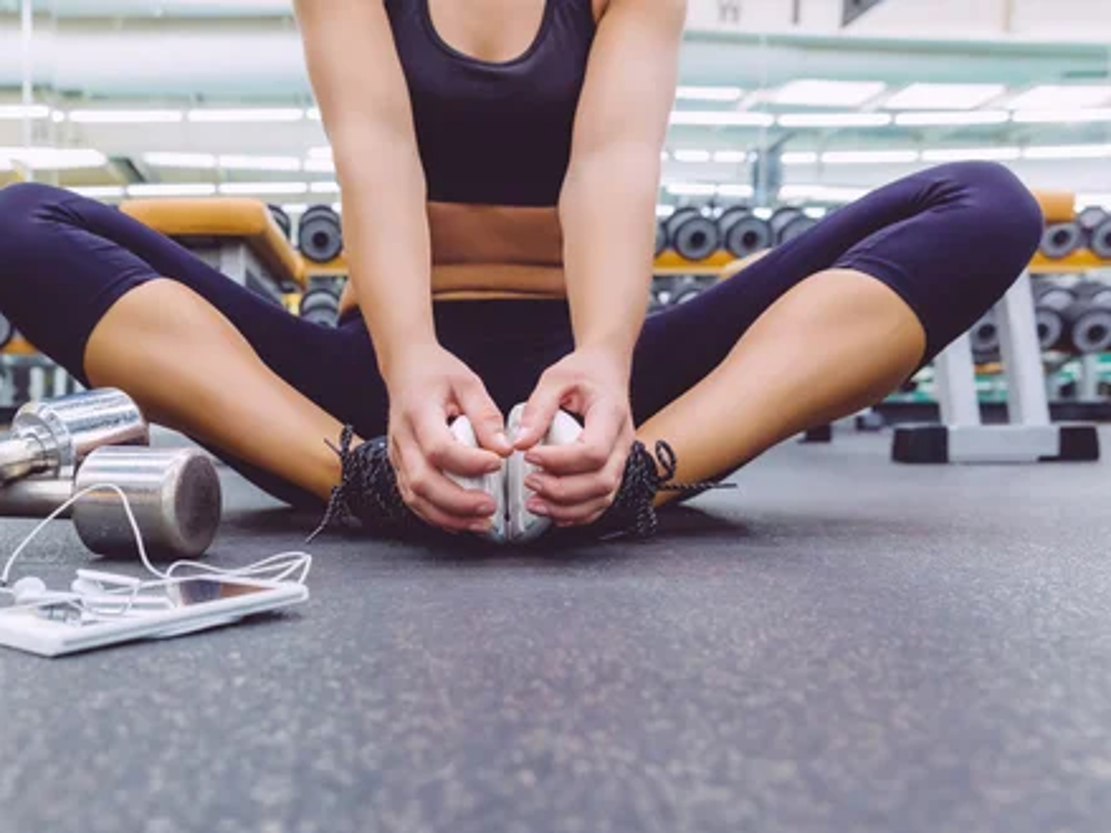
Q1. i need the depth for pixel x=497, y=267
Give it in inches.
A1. 39.1 in from the camera.

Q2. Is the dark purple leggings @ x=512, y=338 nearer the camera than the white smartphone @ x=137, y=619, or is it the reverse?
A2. The white smartphone is closer to the camera.

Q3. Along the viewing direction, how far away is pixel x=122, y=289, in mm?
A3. I'd estimate 923 mm.

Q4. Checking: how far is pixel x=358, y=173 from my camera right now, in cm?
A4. Maybe 90.3 cm.

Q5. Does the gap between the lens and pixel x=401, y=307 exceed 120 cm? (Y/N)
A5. N

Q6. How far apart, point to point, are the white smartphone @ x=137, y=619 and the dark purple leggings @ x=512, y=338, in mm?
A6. I'd say 442 mm.

